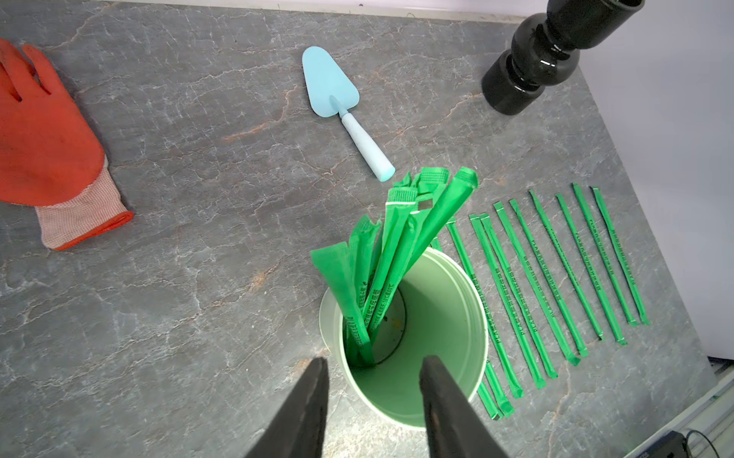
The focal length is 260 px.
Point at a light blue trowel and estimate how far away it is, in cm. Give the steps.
Pixel: (332, 91)
Opposite edges: (302, 58), (394, 172)
Size in the image = √((394 - 302)² + (172 - 58)²) = 146 px
True size ≈ 19.6 cm
Depth = focal length × true size / size in the image = 260 × 19.6 / 146 = 34.9 cm
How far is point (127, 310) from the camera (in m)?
0.254
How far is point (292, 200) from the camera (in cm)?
32.3
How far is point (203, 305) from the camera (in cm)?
27.1
